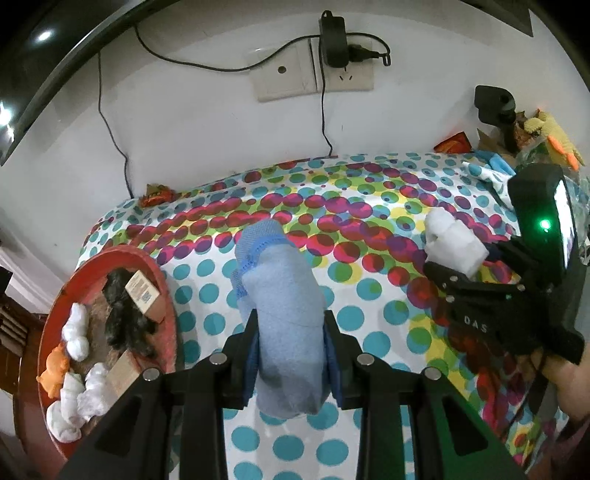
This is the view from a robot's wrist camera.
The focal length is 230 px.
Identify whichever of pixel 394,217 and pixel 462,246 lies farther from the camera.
pixel 394,217
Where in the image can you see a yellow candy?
This image doesn't seem to have a yellow candy in it.
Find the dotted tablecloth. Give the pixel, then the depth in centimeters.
368,321, 19 centimetres
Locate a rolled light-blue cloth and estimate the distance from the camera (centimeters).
280,295, 10 centimetres
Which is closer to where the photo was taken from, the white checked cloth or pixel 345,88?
I don't see the white checked cloth anywhere in the frame.
